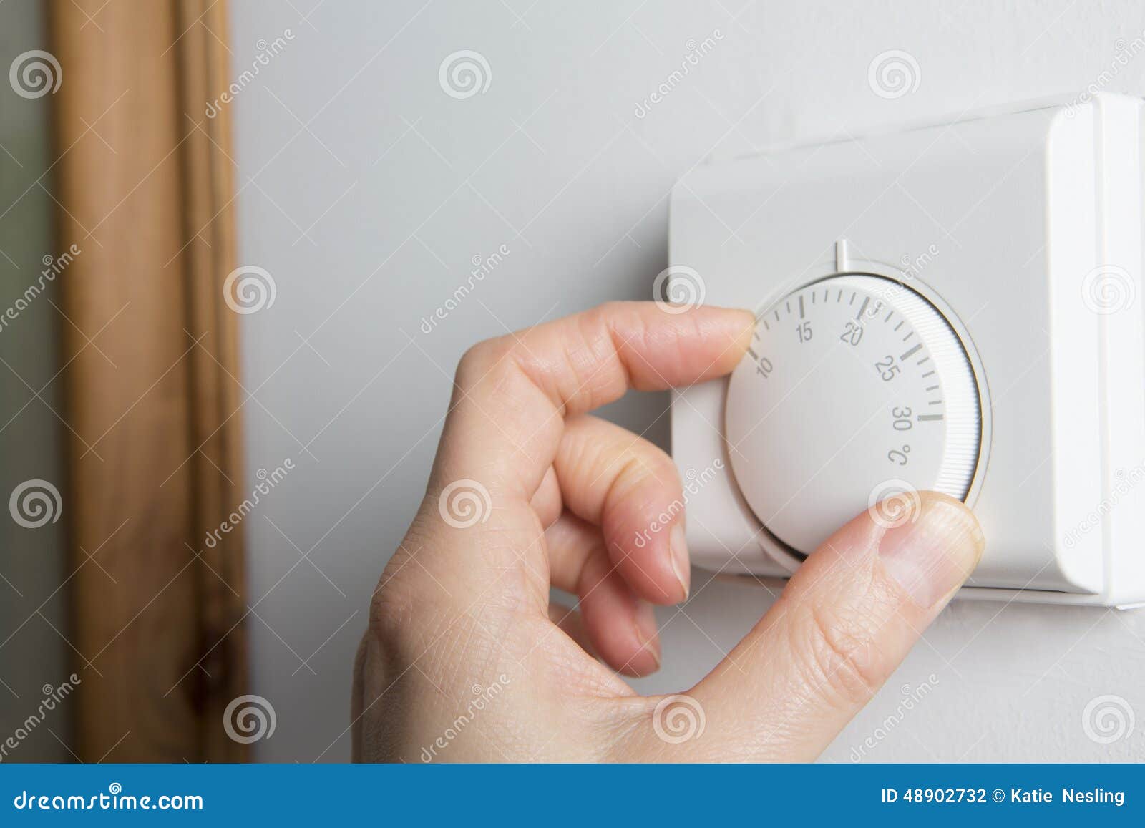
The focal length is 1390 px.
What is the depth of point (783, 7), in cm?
29.6
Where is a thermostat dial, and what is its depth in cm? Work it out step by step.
Position in the image: (849, 406)
Opposite edges: (753, 509), (940, 313)
Apparent span = √((940 - 753)² + (509 - 313)²) = 271 px
True span ≈ 5.0 cm
Distance = focal length × true span / apparent span = 1390 × 5.0 / 271 = 25.6 cm
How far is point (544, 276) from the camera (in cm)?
33.5
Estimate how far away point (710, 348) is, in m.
0.273
